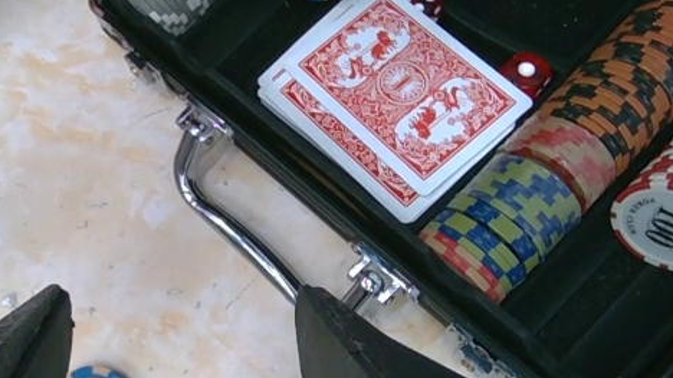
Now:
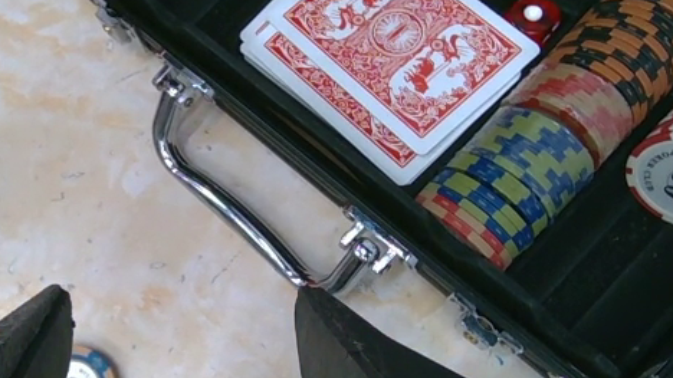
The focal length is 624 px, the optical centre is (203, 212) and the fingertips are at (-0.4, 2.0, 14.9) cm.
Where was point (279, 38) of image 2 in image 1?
[294, 84]
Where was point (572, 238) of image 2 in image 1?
[561, 275]
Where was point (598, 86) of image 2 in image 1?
[585, 138]
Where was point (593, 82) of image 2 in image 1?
[579, 134]
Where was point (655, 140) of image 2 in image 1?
[636, 188]
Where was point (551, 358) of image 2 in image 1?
out of view
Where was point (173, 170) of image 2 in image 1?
[191, 203]
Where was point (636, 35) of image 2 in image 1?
[618, 93]
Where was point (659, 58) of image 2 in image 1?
[639, 114]
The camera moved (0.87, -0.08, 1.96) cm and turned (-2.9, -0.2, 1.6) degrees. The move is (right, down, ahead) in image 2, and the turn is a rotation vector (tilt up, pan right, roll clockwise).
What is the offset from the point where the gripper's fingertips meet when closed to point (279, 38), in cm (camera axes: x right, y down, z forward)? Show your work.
Same point in image 1: (294, 84)
Lens distortion: small
Without the rotation = (294, 84) rotated by (2.9, 0.2, -1.6) degrees = (293, 48)
Parallax in x = 293 − 279 = 14 px
Pixels from centre = 293 − 203 = 90 px
Depth = (focal length × move right − pixels from centre × move ahead) / parallax = (624 × 0.87 − 90 × 1.96) / 14 = (542.88 − 176.4) / 14 = 366.48 / 14 = 26.2 cm
Right of the camera = (x − centre x) × depth / focal length = (279 − 203) × 26.2 / 624 = 3.2 cm
Down from the camera = (y − centre y) × depth / focal length = (38 − 212) × 26.2 / 624 = -7.3 cm
Offset = (right, down, depth) − fingertips = (3.2, -7.3, 26.2) − (-0.4, 2.0, 14.9) = (3.6, -9.3, 11.3) cm
Between the fingers? no
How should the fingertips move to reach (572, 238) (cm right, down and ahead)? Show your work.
Same point in image 1: (561, 275)
Lens distortion: small
Without the rotation = (561, 275) rotated by (2.9, 0.2, -1.6) degrees = (564, 233)
Parallax in x = 564 − 572 = -8 px, too small to triangulate
Estimated depth ≈ 22.5 cm
Right of the camera = (x − centre x) × depth / focal length = (572 − 203) × 22.5 / 624 = 13.3 cm
Down from the camera = (y − centre y) × depth / focal length = (238 − 212) × 22.5 / 624 = 0.9 cm
Offset = (right, down, depth) − fingertips = (13.3, 0.9, 22.5) − (-0.4, 2.0, 14.9) = (13.7, -1.1, 7.6) cm
Between the fingers? no
